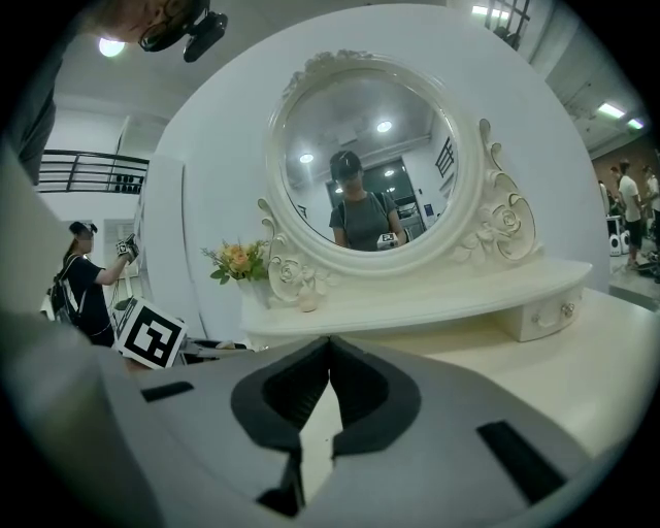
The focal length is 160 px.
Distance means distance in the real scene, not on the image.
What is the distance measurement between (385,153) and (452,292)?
1.097 ft

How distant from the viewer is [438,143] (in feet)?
0.84

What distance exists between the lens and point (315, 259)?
0.36 meters

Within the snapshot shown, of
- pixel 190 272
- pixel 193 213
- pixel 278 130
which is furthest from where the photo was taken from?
pixel 190 272

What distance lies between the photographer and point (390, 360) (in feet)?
0.23

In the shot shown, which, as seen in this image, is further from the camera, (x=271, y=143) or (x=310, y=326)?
(x=271, y=143)

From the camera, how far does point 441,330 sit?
252 mm

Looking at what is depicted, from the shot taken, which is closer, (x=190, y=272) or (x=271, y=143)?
(x=271, y=143)

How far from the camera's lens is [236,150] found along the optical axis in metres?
0.48

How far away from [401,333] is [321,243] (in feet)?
0.86

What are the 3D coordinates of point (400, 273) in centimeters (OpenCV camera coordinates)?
(14.5, 2.3, 29.5)

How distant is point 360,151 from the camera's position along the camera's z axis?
332 mm

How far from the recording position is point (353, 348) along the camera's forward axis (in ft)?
0.28

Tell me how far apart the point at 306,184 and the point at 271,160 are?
140 mm

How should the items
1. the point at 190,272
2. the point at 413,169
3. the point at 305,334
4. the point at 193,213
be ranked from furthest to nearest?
1. the point at 190,272
2. the point at 193,213
3. the point at 413,169
4. the point at 305,334

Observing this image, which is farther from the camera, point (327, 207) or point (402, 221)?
point (327, 207)

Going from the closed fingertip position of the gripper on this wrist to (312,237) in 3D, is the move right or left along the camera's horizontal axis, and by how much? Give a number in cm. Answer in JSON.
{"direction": "left", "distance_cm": 2.9}

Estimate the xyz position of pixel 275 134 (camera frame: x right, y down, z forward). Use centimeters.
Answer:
(-15.8, -38.6, 37.6)

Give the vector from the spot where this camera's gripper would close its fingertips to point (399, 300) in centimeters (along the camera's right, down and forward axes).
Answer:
(14.8, 2.2, 18.0)

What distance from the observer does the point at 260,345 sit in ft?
1.03

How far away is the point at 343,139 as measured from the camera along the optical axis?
34.2 centimetres

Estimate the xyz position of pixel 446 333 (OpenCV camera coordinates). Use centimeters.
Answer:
(22.7, 13.8, 24.2)

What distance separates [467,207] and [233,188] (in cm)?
69.9

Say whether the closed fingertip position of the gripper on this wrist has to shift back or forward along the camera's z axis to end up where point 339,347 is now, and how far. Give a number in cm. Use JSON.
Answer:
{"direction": "back", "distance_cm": 1.8}

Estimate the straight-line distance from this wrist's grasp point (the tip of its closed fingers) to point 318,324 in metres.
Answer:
0.17

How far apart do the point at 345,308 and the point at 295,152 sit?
0.45 m

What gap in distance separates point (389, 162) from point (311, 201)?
0.21 metres
